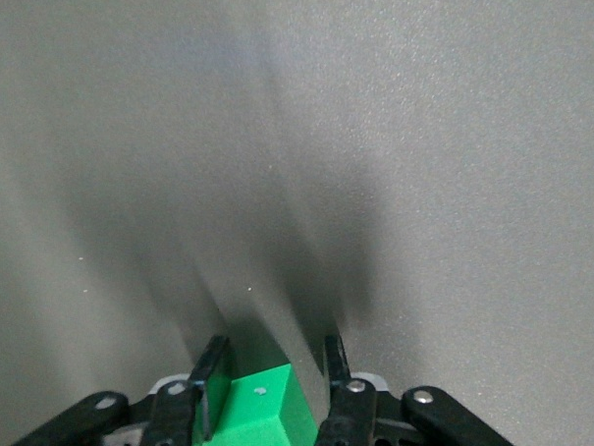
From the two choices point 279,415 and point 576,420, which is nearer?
point 279,415

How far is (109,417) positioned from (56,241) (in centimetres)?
8.9

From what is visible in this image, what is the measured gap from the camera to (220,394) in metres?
0.141

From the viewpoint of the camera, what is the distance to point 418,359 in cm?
15.1

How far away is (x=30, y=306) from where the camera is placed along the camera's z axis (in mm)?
166

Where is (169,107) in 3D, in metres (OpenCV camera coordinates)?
(-0.049, -0.044, 0.147)

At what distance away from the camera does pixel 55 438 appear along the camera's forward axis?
94mm

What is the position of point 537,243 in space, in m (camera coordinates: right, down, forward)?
(0.090, 0.008, 0.139)

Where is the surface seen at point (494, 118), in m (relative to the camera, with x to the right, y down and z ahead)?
(0.071, -0.037, 0.135)

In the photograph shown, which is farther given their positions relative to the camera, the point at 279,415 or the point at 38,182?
the point at 38,182

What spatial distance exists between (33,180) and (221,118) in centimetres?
8.4

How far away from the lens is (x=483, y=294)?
0.144 metres

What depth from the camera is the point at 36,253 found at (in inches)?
6.40

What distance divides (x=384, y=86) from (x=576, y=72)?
6.5 centimetres

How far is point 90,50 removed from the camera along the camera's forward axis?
5.78 inches

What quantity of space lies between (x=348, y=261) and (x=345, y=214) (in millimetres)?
19

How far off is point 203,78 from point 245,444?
130 millimetres

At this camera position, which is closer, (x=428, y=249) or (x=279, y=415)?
(x=279, y=415)

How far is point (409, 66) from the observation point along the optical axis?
5.34 inches

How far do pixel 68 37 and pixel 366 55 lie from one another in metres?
0.114

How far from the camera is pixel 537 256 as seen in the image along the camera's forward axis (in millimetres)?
140
